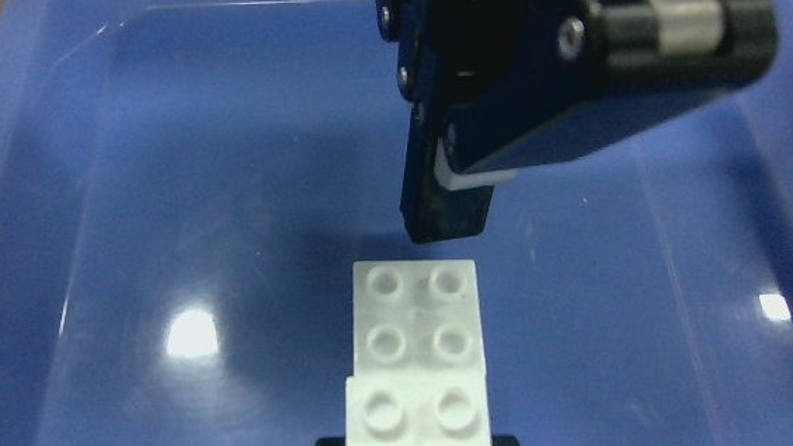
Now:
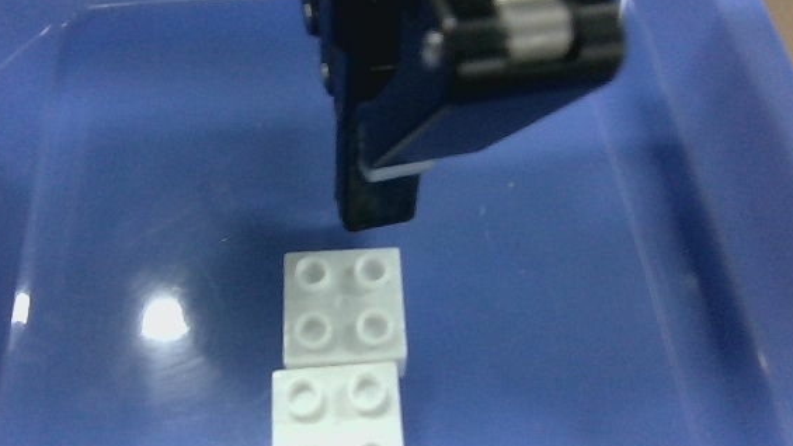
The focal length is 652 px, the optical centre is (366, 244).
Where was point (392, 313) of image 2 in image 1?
[470, 328]
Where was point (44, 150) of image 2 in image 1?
[96, 152]
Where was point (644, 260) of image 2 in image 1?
[728, 280]
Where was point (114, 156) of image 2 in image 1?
[168, 159]
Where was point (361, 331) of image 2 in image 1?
[438, 347]
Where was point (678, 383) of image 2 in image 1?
[771, 412]
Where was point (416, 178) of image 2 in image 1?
[491, 190]
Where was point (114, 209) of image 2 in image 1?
[168, 214]
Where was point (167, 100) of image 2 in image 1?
[223, 104]
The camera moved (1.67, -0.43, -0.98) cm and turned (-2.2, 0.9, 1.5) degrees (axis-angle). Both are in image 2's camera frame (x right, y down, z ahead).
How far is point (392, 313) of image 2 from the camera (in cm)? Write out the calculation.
Same point in image 1: (470, 328)
Lens distortion: small
With the camera's turn undone = (470, 328) rotated by (2.2, -0.9, -1.5) degrees = (461, 300)
Parallax in x = 461 - 392 = 69 px
Pixels from centre = 461 - 366 = 95 px
Depth = (focal length * move right - pixels from centre * move ahead) / parallax = (652 * 1.67 - 95 * (-0.98)) / 69 = (1088.84 - (-93.1)) / 69 = 1181.94 / 69 = 17.1 cm
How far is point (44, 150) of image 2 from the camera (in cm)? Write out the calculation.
Same point in image 1: (96, 152)
Lens distortion: small
With the camera's turn undone = (96, 152) rotated by (2.2, -0.9, -1.5) degrees = (80, 133)
Parallax in x = 80 - 44 = 36 px
Pixels from centre = 80 - 366 = -286 px
Depth = (focal length * move right - pixels from centre * move ahead) / parallax = (652 * 1.67 - (-286) * (-0.98)) / 36 = (1088.84 - 280.28) / 36 = 808.56 / 36 = 22.5 cm
